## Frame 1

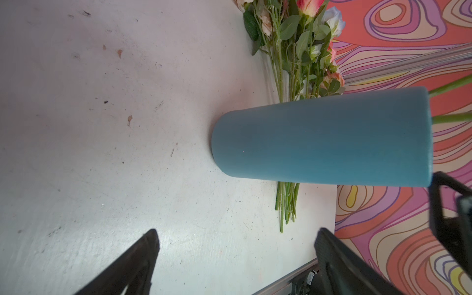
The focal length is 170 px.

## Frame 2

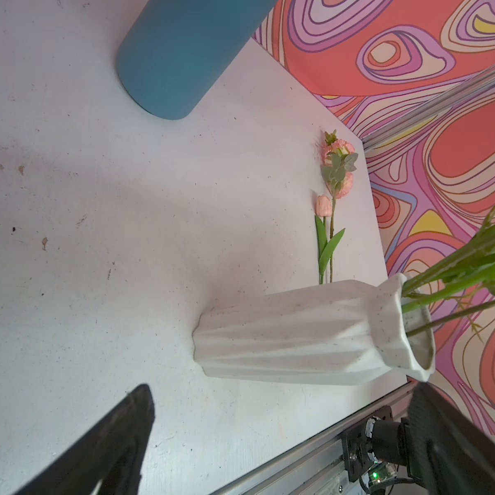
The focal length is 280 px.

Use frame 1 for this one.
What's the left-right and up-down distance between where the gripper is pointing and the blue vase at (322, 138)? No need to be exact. 3 inches to the right, 1 inch up.
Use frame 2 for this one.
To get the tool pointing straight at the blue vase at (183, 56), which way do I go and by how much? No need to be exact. 4 inches to the left, 5 inches up.
